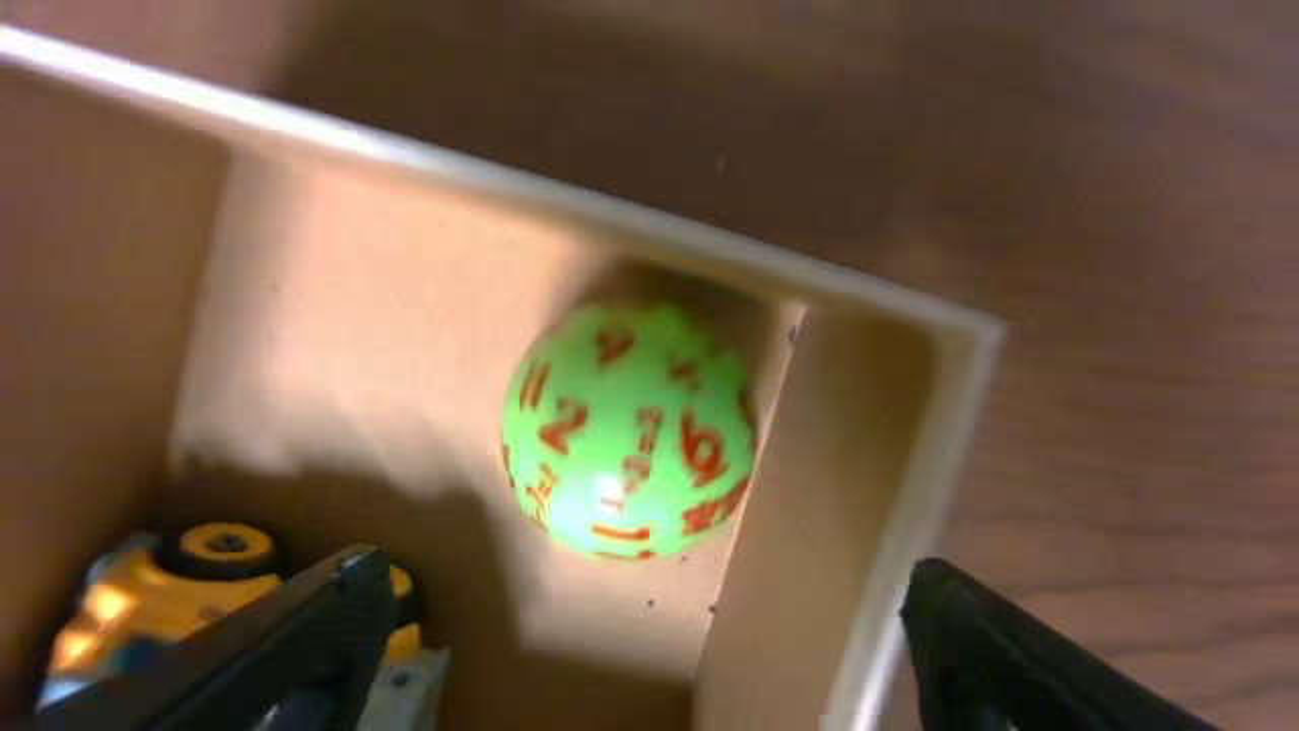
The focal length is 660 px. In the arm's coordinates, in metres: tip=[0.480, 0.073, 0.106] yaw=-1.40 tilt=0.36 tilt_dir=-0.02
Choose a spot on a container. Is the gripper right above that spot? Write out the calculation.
Container: at (291, 277)
Going straight down, the gripper lands at: (626, 498)
Error right in the picture ≈ -0.100 m
Error up in the picture ≈ 0.053 m
Picture right, in the arm's axes = (cos(yaw), sin(yaw)) = (cos(-1.40), sin(-1.40)) = (0.170, -0.985)
Picture up, in the arm's axes = (-sin(yaw), cos(yaw)) = (0.985, 0.170)
Move = error right × picture right + error up × picture up = -0.100 × (0.170, -0.985) + 0.053 × (0.985, 0.170) = (0.035, 0.108) m
Target = tip + move = (0.480, 0.073) + (0.035, 0.108) = (0.515, 0.181) m
Distance to move = √(0.035² + 0.108²) = 0.114 m
Lined up (within 0.02 m)? 0.114 ≥ 0.02, so no
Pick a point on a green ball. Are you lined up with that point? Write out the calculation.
Green ball: at (630, 437)
Going straight down, the gripper lands at: (626, 498)
Error right in the picture ≈ 0.001 m
Error up in the picture ≈ 0.014 m
Picture right, in the arm's axes = (cos(yaw), sin(yaw)) = (cos(-1.40), sin(-1.40)) = (0.170, -0.985)
Picture up, in the arm's axes = (-sin(yaw), cos(yaw)) = (0.985, 0.170)
Move = error right × picture right + error up × picture up = 0.001 × (0.170, -0.985) + 0.014 × (0.985, 0.170) = (0.014, 0.001) m
Target = tip + move = (0.480, 0.073) + (0.014, 0.001) = (0.494, 0.074) m
Distance to move = √(0.014² + 0.001²) = 0.014 m
Lined up (within 0.02 m)? 0.014 < 0.02, so yes
